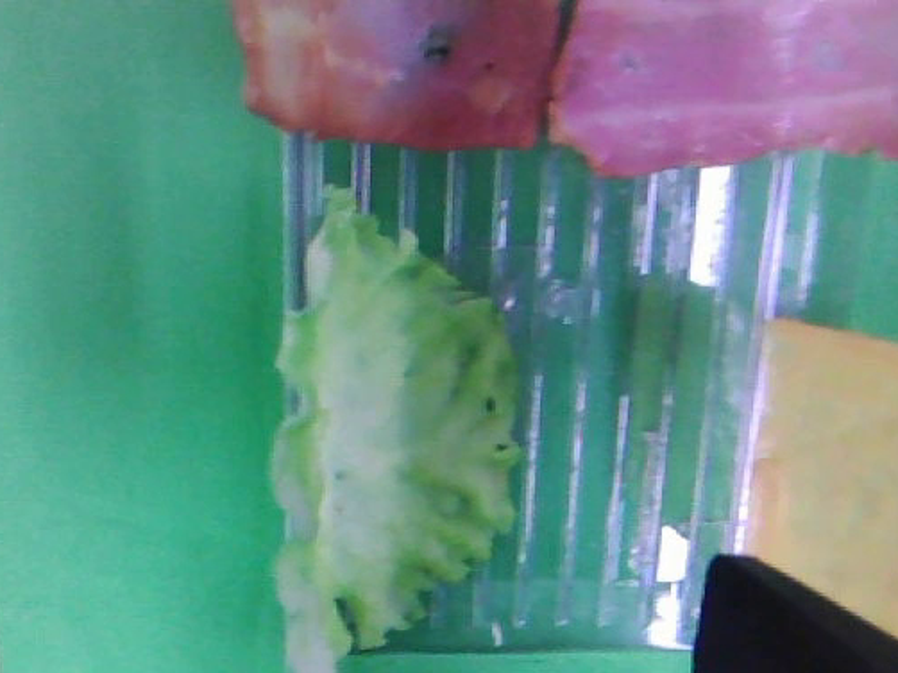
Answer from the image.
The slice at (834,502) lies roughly 5.3 inches from the fingertips.
